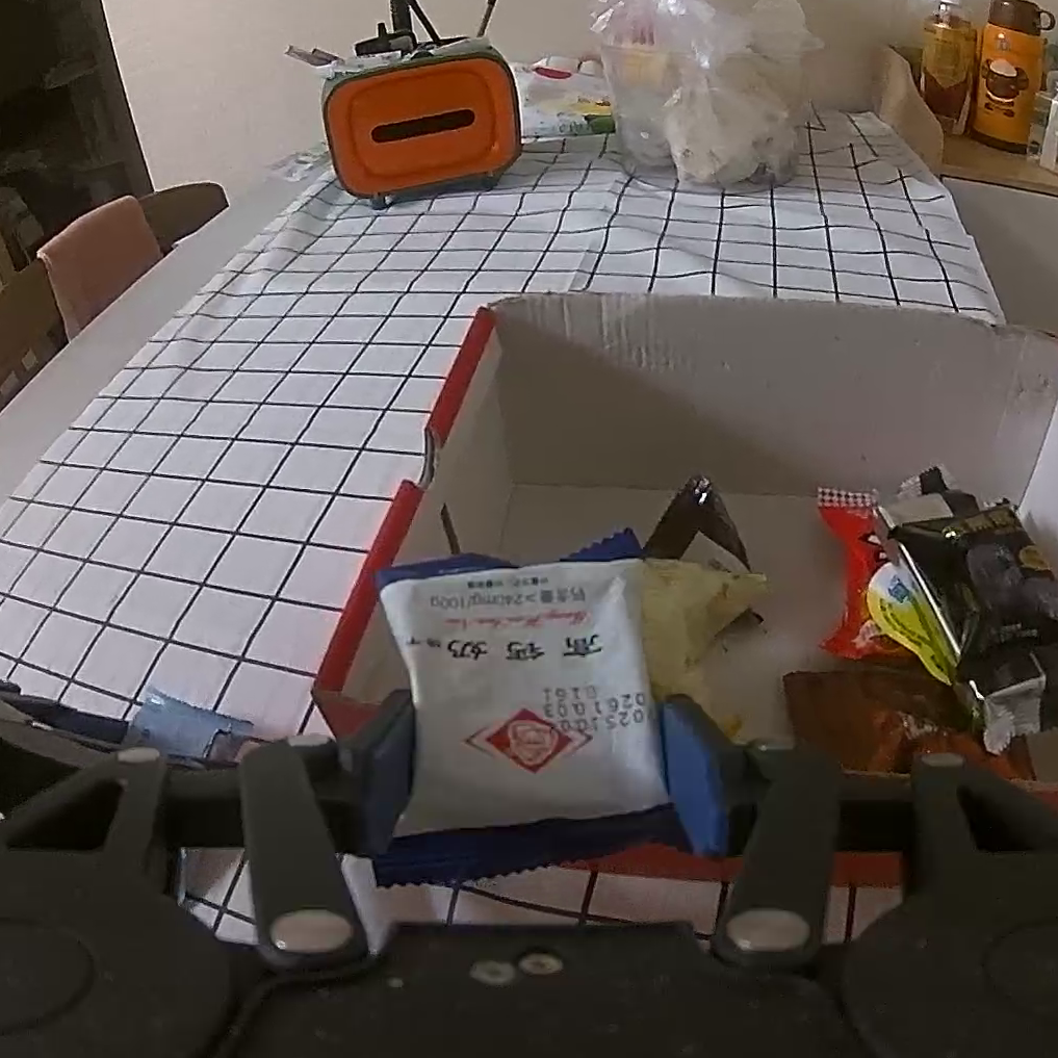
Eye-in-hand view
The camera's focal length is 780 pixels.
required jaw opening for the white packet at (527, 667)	4.2 centimeters
